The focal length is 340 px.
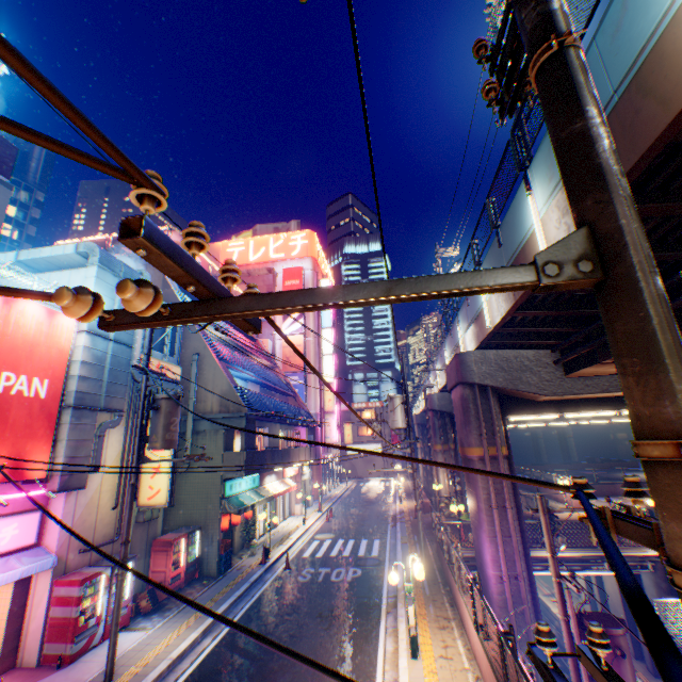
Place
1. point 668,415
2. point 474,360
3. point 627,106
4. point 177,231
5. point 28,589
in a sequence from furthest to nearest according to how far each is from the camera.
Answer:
point 177,231 > point 474,360 > point 28,589 > point 627,106 > point 668,415

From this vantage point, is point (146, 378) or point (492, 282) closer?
point (492, 282)

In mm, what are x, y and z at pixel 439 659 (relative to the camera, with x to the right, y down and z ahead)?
(2579, 8322, 8922)

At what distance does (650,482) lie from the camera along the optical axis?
1159mm

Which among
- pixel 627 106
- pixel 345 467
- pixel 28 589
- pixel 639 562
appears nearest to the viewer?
pixel 627 106

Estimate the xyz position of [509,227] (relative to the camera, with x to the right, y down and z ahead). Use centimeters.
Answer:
(495, -332, 998)

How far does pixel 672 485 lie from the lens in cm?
109

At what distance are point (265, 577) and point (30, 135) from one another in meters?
18.8

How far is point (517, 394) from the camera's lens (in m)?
15.4

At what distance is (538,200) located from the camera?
26.6 feet

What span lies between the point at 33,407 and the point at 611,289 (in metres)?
13.1

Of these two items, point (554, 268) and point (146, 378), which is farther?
point (146, 378)

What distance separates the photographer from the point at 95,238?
2536 centimetres

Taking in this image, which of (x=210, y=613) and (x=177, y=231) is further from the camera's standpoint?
(x=177, y=231)

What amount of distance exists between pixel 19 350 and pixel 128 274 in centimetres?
500

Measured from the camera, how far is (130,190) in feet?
218

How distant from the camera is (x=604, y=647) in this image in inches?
78.5

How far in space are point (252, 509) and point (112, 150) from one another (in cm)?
2180

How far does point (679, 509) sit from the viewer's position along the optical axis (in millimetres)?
1072

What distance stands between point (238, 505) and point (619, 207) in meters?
19.1

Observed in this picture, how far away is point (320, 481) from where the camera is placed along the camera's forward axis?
1451 inches

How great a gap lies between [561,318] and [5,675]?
776 inches

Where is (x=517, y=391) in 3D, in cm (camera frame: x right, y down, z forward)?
(763, 219, 1475)
